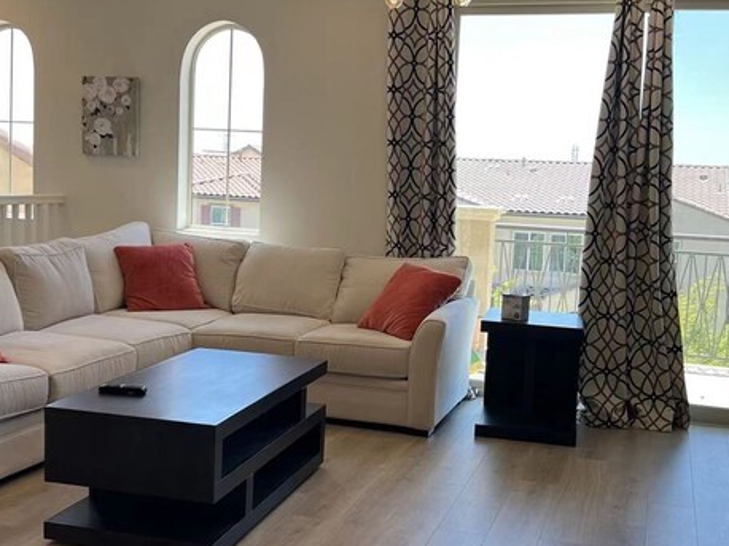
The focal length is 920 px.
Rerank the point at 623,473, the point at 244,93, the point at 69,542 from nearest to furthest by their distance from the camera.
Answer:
1. the point at 69,542
2. the point at 623,473
3. the point at 244,93

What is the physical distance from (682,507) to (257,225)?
11.0 feet

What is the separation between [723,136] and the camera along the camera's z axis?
510cm

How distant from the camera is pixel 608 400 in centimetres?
504

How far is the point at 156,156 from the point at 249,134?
2.05 feet

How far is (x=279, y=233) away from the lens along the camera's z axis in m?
5.83

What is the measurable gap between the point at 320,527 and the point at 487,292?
2.83m

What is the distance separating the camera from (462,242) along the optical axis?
580cm

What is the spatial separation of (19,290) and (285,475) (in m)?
1.81

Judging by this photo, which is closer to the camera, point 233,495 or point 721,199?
point 233,495

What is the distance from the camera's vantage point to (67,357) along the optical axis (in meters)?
4.01

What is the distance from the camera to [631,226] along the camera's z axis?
500 cm

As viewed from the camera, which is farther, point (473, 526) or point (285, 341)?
point (285, 341)

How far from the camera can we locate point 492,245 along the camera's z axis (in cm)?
581

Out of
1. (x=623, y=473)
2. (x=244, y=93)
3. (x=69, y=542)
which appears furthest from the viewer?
(x=244, y=93)

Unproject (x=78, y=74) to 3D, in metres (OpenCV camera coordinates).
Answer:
(-1.91, -1.33, 6.14)

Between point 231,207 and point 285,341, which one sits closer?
point 285,341

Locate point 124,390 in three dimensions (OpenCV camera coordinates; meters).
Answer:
(-0.86, 0.42, 3.31)

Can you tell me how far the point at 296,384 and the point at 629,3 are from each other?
281 cm

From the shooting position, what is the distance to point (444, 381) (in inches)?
187

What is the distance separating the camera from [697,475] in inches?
165

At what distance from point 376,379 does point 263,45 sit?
7.71ft

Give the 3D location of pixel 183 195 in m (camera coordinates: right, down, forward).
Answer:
(-1.20, -0.52, 6.12)
